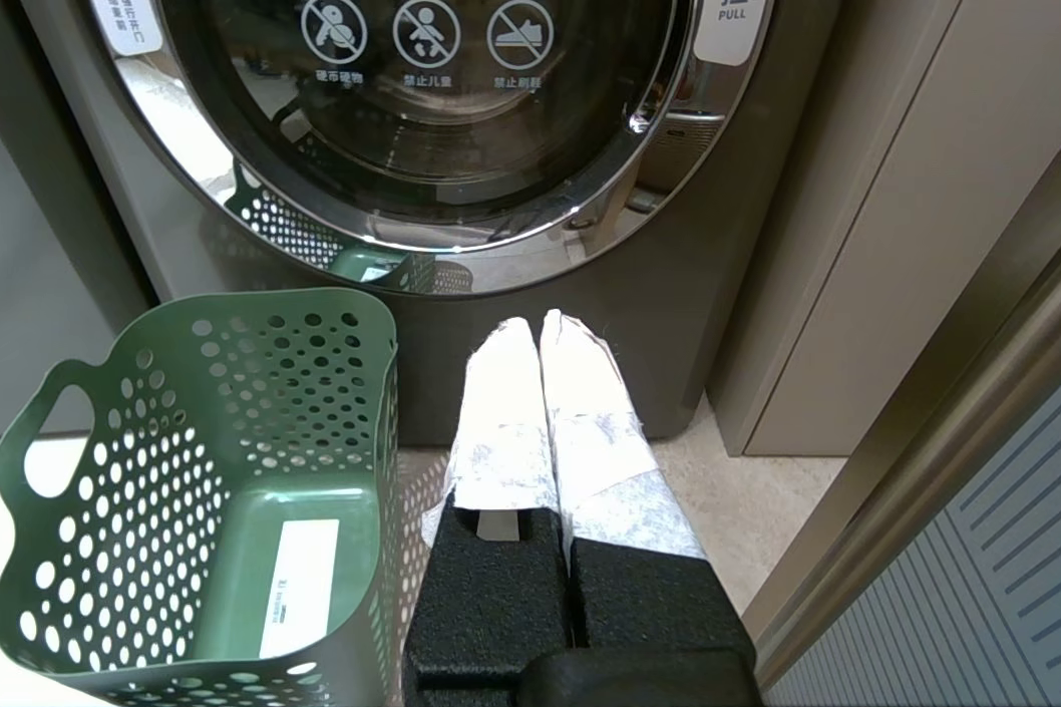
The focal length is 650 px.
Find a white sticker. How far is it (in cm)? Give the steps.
Pixel: (296, 623)
Edge pixels: (271, 585), (329, 592)
Span in pixels = √((329 − 271)² + (592 − 585)²) = 58 px
True span ≈ 7.0 cm
Depth = focal length × true span / span in pixels = 650 × 7.0 / 58 = 78.4 cm
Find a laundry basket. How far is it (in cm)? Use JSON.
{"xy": [203, 575], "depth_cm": 73.8}
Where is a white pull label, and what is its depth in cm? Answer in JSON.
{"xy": [122, 33], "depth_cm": 51.0}
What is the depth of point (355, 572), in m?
0.770
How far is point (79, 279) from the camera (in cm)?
72.4
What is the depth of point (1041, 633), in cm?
29.8
